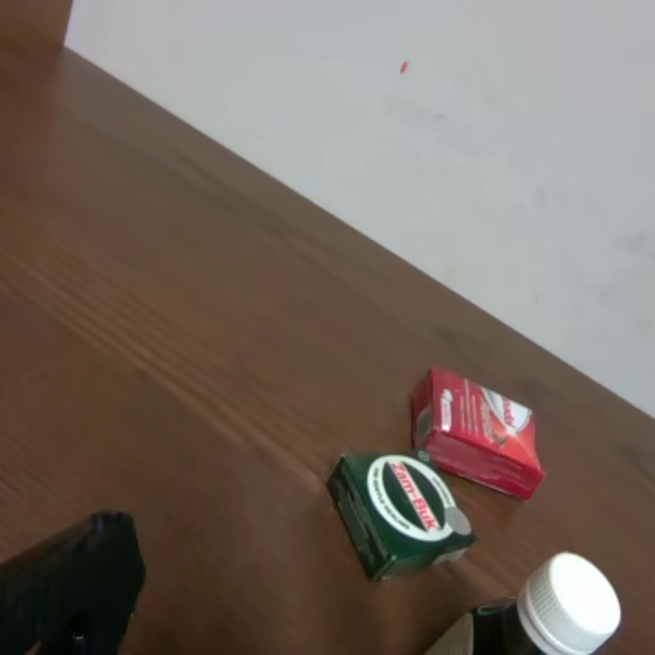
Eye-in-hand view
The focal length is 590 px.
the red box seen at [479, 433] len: 10 centimetres
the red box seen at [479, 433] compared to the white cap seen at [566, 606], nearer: The white cap
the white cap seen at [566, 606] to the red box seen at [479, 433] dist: 19 centimetres
